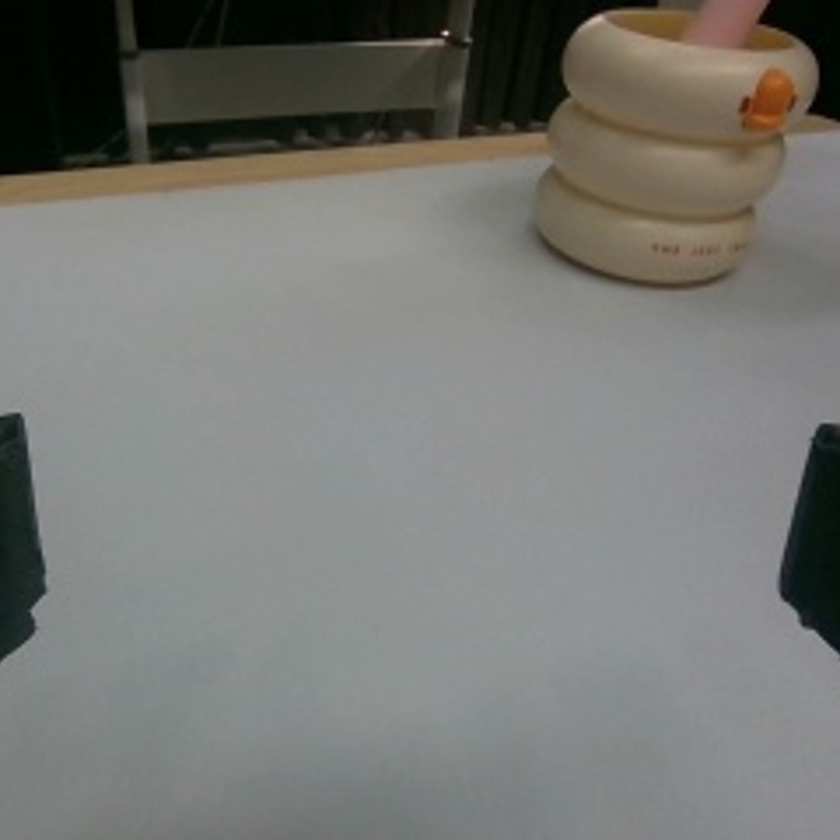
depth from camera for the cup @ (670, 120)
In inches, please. About 11.8 in
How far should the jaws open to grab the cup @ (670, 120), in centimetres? About 9.7 cm
